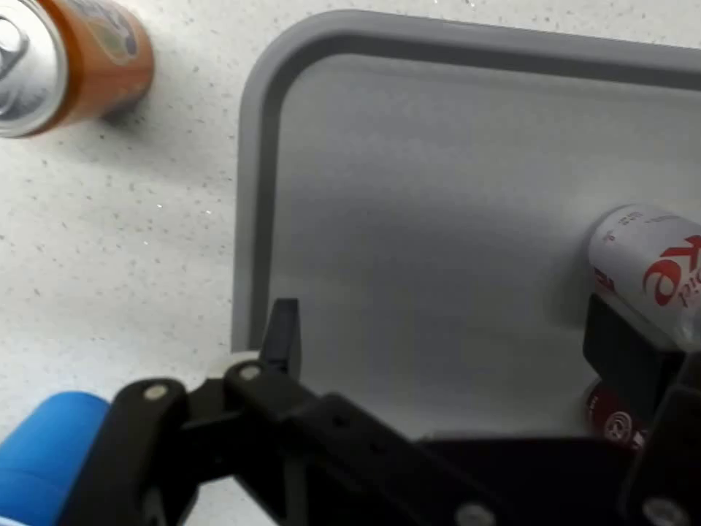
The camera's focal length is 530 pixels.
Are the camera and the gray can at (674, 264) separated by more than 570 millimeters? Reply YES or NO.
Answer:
NO.
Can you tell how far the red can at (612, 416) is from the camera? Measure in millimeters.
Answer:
The distance from the camera to the red can at (612, 416) is 345 millimeters.
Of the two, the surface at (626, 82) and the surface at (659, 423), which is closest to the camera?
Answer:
Comparing how far the surface at (626, 82) and the surface at (659, 423) are from the camera, the nearer is the surface at (659, 423).
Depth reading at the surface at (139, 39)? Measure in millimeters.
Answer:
The surface at (139, 39) is at a depth of 259 millimeters.
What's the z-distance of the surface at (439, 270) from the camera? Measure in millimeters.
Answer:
The depth of the surface at (439, 270) is 331 millimeters.
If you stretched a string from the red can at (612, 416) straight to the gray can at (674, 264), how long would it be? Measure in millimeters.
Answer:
In the real scene, the red can at (612, 416) and the gray can at (674, 264) are separated by 134 millimeters, point to point.
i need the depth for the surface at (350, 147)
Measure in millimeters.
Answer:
The photo places the surface at (350, 147) at a depth of 299 millimeters.
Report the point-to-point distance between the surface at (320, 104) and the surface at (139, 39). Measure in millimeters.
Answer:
Taking depth into account, the surface at (320, 104) and the surface at (139, 39) are 95 millimeters apart.
